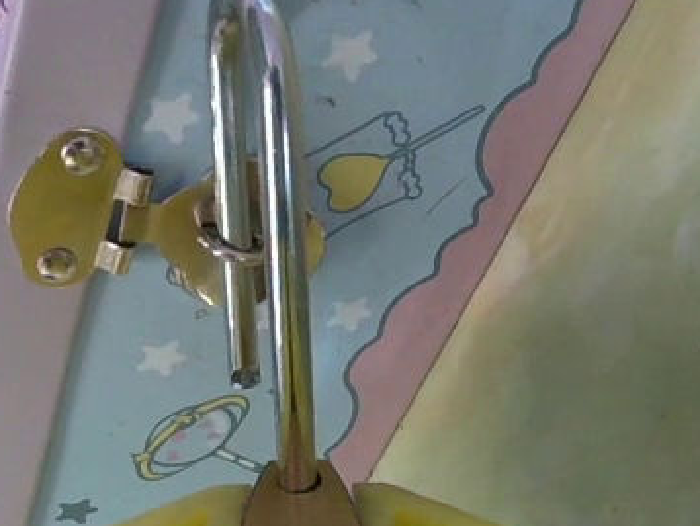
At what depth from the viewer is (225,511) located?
0.083m

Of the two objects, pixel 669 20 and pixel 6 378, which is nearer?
pixel 669 20

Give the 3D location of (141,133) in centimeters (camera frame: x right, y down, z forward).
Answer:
(-2.7, -1.7, 9.5)

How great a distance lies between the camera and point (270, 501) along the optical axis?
80 mm

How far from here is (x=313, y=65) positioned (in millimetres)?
96

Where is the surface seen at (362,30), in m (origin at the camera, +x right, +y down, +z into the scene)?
(0.002, -0.029, 0.094)

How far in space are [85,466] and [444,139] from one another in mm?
84

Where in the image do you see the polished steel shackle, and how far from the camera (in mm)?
(257, 10), 75 mm

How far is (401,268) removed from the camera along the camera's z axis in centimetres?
11.8

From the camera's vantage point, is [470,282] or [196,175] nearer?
[196,175]

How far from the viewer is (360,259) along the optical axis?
11.5cm

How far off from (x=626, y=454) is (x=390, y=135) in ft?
0.163

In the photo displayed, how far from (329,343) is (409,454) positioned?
2.7 centimetres

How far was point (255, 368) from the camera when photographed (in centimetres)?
9.8

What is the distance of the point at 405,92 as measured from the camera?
0.331 feet

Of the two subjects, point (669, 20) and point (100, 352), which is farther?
point (100, 352)

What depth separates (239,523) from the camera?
8.1 centimetres
